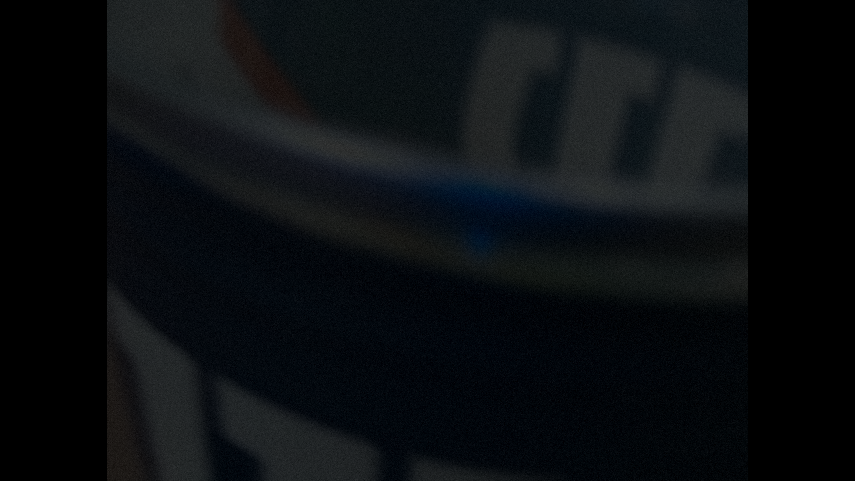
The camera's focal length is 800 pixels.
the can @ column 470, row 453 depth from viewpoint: 89 millimetres
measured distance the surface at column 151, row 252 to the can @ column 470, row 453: 46 millimetres
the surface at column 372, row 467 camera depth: 91 millimetres
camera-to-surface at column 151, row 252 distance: 98 millimetres
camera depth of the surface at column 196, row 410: 99 millimetres
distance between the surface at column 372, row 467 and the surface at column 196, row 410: 25 millimetres
